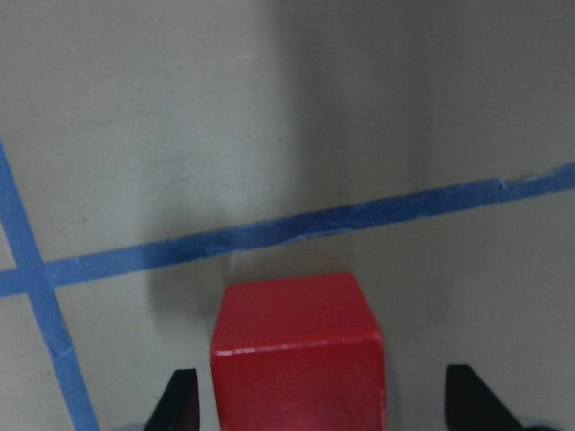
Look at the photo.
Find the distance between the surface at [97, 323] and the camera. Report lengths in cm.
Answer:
The z-distance from the camera to the surface at [97, 323] is 16.8 centimeters.
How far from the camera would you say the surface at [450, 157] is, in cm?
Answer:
The estimated depth of the surface at [450, 157] from the camera is 16.0 centimeters.
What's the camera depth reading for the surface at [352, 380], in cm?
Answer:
The camera is separated from the surface at [352, 380] by 12.3 centimeters.
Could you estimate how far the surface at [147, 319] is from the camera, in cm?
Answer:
From the lens, the surface at [147, 319] is about 16.8 centimeters away.
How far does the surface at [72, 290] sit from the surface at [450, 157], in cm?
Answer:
distance from the surface at [450, 157] to the surface at [72, 290] is roughly 14.7 centimeters
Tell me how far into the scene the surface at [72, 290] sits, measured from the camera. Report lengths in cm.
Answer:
The depth at the surface at [72, 290] is 16.4 centimeters.
